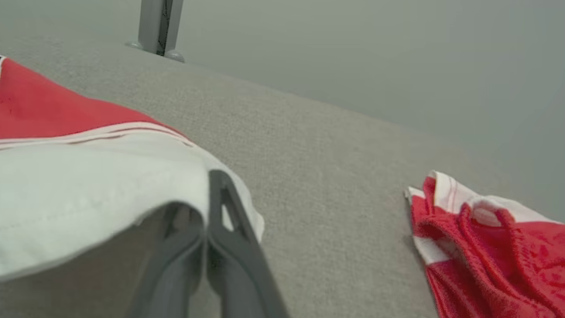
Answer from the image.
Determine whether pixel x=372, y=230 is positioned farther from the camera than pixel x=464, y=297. yes
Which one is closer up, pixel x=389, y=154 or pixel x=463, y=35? pixel x=389, y=154
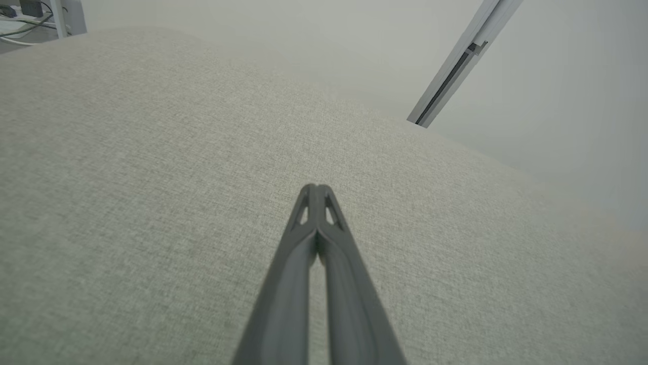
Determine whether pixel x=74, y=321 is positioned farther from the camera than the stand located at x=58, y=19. no
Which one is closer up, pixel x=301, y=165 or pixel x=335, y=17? pixel x=301, y=165
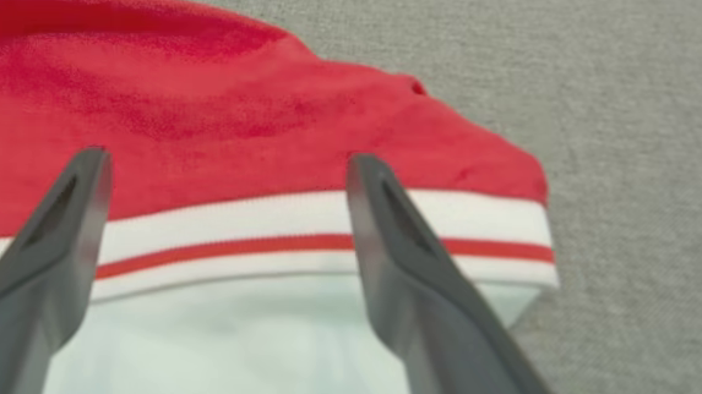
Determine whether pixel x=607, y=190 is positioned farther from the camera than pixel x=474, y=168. yes
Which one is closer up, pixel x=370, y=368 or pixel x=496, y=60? pixel x=370, y=368
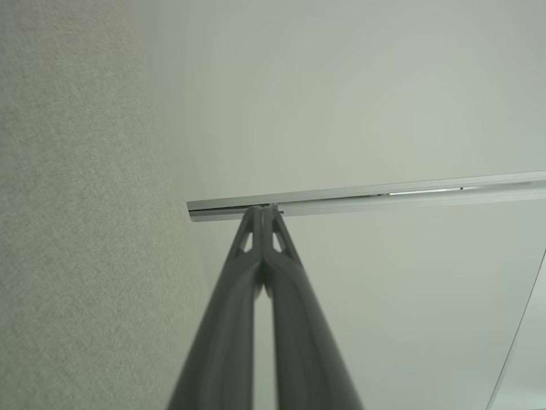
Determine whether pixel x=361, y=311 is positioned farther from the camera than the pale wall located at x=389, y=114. yes
